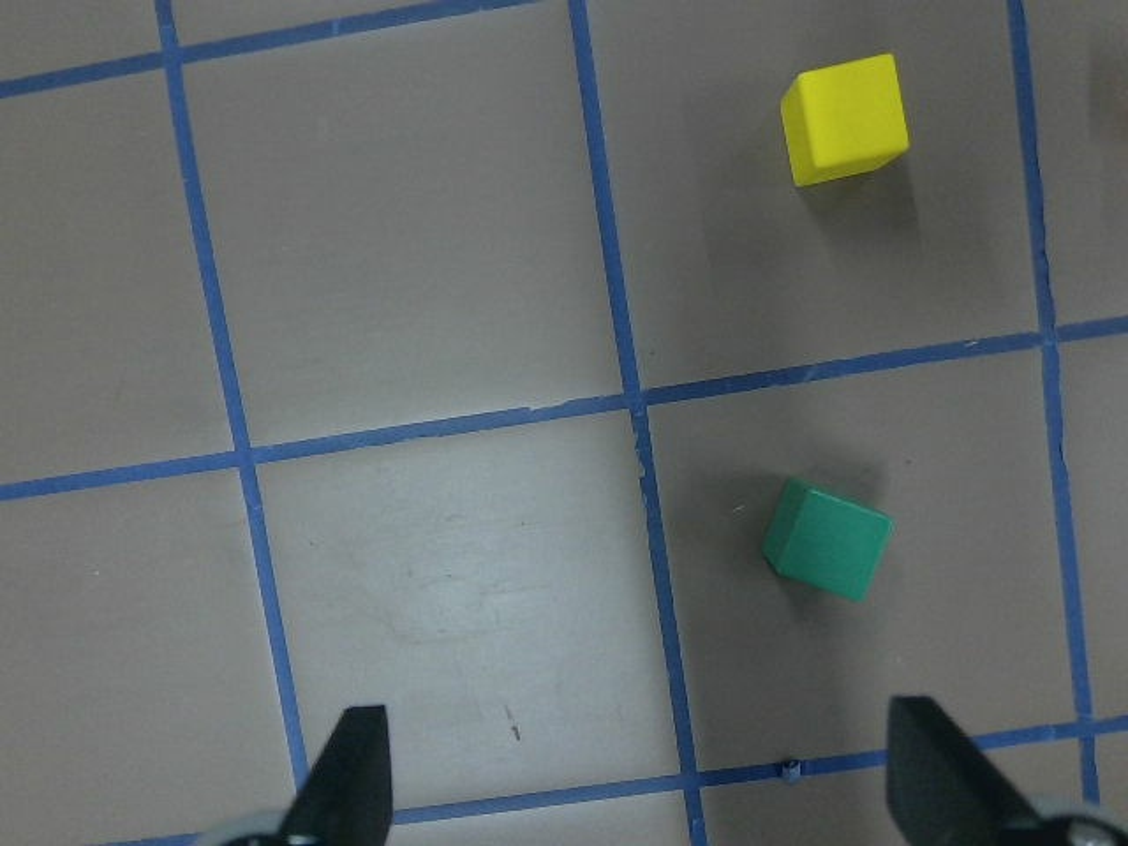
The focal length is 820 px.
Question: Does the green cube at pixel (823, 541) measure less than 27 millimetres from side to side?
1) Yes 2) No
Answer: 2

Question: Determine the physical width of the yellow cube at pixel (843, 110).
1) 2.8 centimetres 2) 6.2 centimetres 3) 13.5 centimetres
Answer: 2

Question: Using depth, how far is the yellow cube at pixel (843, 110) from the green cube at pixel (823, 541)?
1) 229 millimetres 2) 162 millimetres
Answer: 1

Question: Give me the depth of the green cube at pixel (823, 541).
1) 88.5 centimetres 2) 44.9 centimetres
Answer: 2

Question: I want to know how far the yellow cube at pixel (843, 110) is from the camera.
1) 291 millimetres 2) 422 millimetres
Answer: 2

